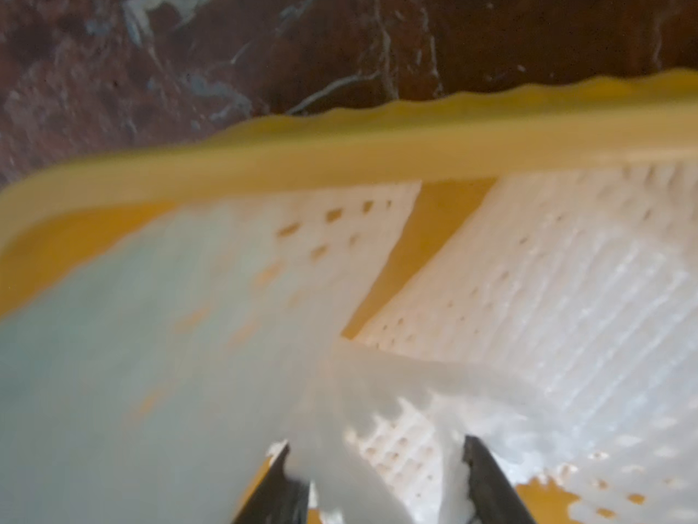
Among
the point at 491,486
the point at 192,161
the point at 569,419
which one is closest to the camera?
the point at 192,161

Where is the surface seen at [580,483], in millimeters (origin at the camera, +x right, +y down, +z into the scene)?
(67, 60, 103)

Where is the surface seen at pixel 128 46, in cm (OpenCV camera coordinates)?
(-6.0, -5.6, 10.7)

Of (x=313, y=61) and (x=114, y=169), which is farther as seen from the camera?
(x=313, y=61)

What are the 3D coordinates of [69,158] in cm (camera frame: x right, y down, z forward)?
(-9.2, -3.3, 13.2)

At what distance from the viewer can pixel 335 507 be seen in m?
0.085

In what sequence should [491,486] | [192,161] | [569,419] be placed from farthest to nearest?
[569,419], [491,486], [192,161]

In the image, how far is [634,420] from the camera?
89 millimetres

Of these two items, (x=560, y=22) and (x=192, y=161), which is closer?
(x=192, y=161)

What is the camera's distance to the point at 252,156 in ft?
0.146

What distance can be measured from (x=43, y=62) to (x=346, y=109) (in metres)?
0.090

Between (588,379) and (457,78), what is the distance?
0.263 ft

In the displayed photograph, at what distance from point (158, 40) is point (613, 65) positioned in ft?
0.390

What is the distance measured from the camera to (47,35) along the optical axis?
11.0 centimetres

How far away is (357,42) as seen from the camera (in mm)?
93

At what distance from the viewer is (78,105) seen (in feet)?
0.394

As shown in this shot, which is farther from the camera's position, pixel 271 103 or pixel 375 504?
pixel 271 103

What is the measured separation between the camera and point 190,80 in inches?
4.26

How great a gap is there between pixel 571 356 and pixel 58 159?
168mm

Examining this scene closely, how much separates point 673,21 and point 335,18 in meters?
0.079

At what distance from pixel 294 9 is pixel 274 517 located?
0.350ft

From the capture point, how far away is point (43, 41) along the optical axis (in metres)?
0.111

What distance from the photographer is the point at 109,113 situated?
0.119 metres
